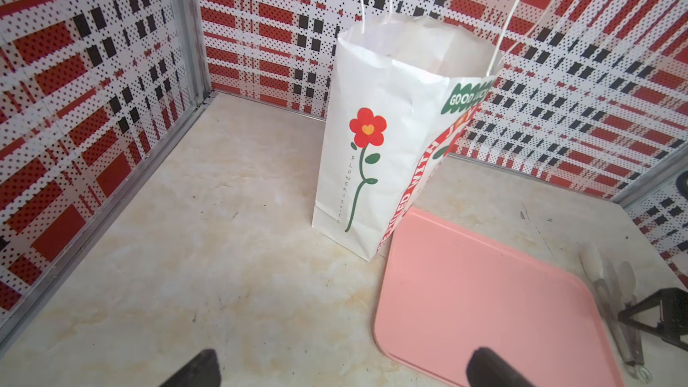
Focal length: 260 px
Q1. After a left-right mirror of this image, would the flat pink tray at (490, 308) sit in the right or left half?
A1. Left.

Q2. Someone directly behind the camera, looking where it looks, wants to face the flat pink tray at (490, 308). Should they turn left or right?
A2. Right.

